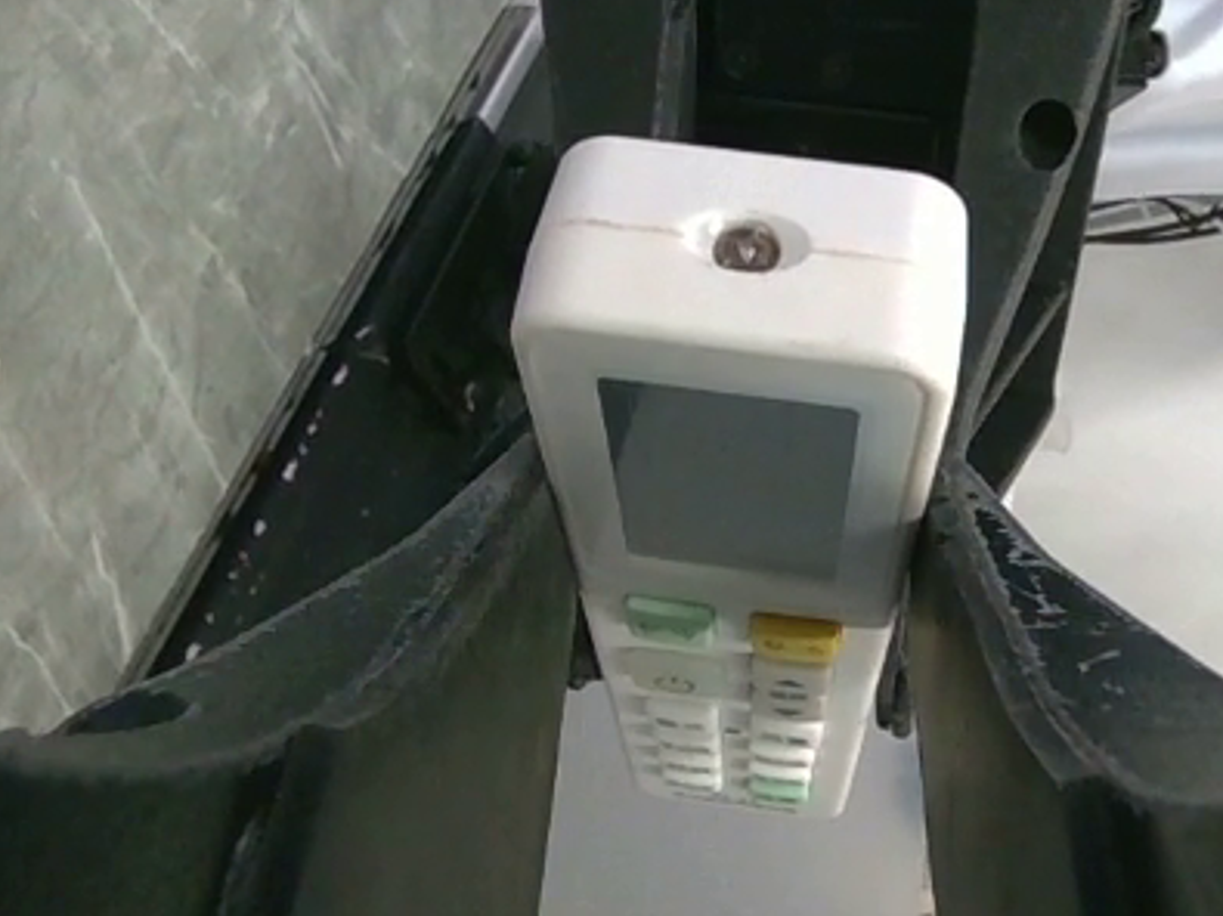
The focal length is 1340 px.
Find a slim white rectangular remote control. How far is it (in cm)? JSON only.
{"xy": [738, 301], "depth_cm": 10.1}
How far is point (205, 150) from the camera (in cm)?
38.6
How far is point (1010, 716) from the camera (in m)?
0.07
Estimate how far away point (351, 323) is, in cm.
42.7
